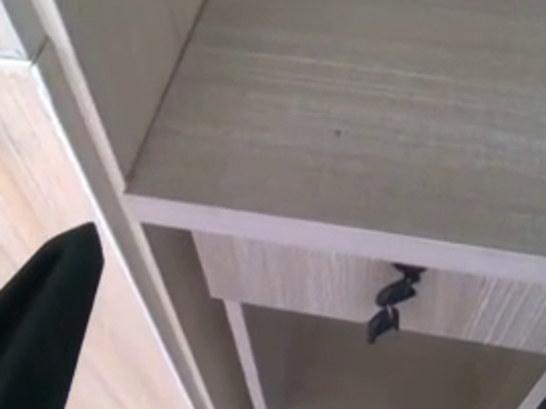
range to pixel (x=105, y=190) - 37 cm
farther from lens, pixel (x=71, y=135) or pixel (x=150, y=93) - pixel (x=150, y=93)
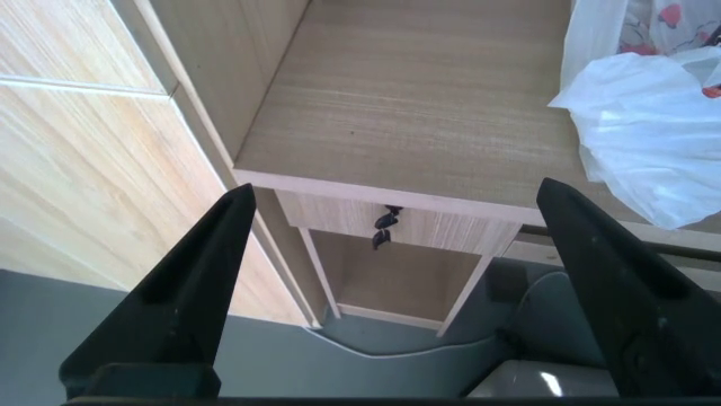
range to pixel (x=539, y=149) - 37 cm
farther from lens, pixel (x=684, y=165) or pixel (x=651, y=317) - pixel (x=684, y=165)
